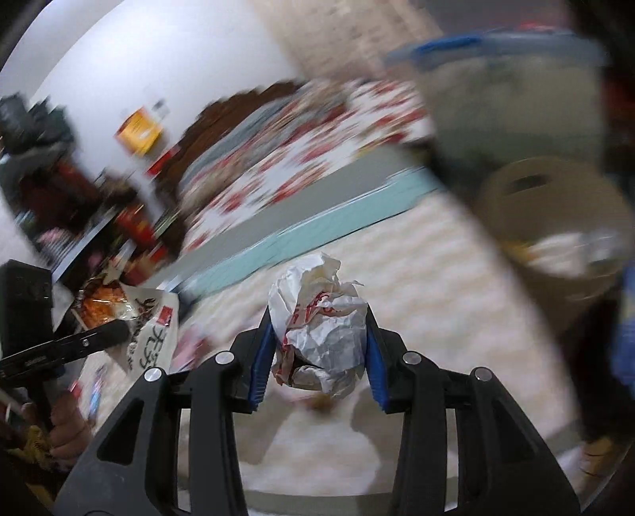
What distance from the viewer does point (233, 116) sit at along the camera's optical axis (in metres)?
1.95

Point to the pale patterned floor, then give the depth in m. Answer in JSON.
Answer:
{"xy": [417, 270], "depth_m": 0.211}

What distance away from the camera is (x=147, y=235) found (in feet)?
5.93

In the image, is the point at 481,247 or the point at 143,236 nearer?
the point at 481,247

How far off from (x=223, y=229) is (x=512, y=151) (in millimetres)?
853

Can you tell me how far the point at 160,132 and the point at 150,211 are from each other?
2.635 feet

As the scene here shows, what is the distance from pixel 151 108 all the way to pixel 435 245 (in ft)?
8.59

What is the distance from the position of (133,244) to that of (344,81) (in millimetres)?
2244

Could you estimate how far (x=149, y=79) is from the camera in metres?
1.46

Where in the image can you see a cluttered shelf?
(79, 206)

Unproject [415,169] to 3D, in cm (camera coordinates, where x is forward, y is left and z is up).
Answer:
(33.7, -15.0, 13.1)

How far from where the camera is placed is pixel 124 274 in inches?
55.89

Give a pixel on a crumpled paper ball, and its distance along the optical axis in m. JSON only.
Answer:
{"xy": [322, 322], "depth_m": 0.091}

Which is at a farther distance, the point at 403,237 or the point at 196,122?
the point at 196,122

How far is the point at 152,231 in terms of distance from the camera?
1.88m

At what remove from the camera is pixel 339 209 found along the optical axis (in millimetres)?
364

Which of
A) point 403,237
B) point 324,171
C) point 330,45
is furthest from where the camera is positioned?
point 330,45

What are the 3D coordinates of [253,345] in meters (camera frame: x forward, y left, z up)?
(0.085, 0.024, -0.033)

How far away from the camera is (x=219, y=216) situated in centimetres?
98.9

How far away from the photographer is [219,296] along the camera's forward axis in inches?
13.83
